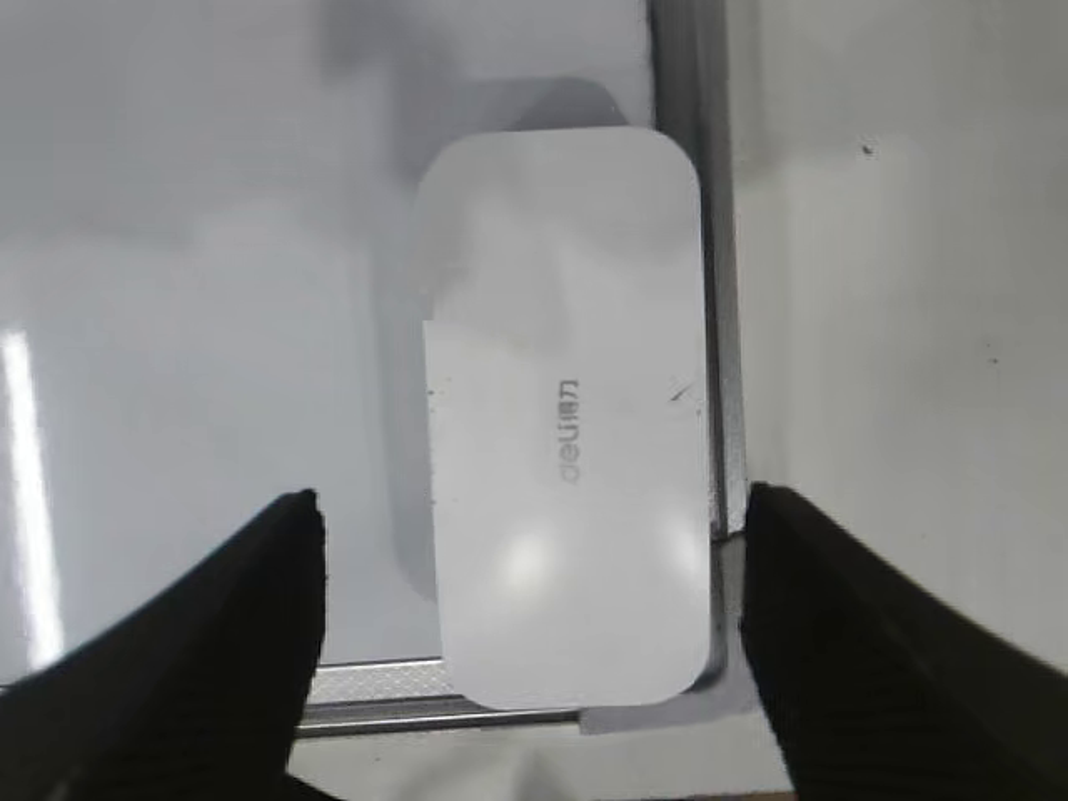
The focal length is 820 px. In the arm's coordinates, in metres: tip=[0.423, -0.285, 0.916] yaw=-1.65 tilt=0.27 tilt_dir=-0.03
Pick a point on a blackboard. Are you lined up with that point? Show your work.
Blackboard: at (202, 334)
Spot straight below the gripper: (528, 447)
Offset right in the picture ≈ -0.083 m
Offset up in the picture ≈ 0.021 m
Picture right, in the arm's axes = (cos(yaw), sin(yaw)) = (cos(-1.65), sin(-1.65)) = (-0.079, -0.997)
Picture up, in the arm's axes = (-sin(yaw), cos(yaw)) = (0.997, -0.079)
Move = offset right * picture right + offset up * picture up = -0.083 * (-0.079, -0.997) + 0.021 * (0.997, -0.079) = (0.027, 0.081) m
Goal = tip + move = (0.423, -0.285) + (0.027, 0.081) = (0.450, -0.204) m
Distance to move = sqrt(0.027^2 + 0.081^2) = 0.085 m
Lined up (within 0.02 m)? 0.085 >= 0.02, so no
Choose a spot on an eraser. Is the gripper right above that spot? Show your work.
Eraser: at (566, 419)
Spot straight below the gripper: (528, 447)
Offset right in the picture ≈ 0.009 m
Offset up in the picture ≈ 0.006 m
Picture right, in the arm's axes = (cos(yaw), sin(yaw)) = (cos(-1.65), sin(-1.65)) = (-0.079, -0.997)
Picture up, in the arm's axes = (-sin(yaw), cos(yaw)) = (0.997, -0.079)
Move = offset right * picture right + offset up * picture up = 0.009 * (-0.079, -0.997) + 0.006 * (0.997, -0.079) = (0.005, -0.009) m
Goal = tip + move = (0.423, -0.285) + (0.005, -0.009) = (0.428, -0.294) m
Distance to move = sqrt(0.005^2 + (-0.009)^2) = 0.010 m
Lined up (within 0.02 m)? 0.010 < 0.02, so yes
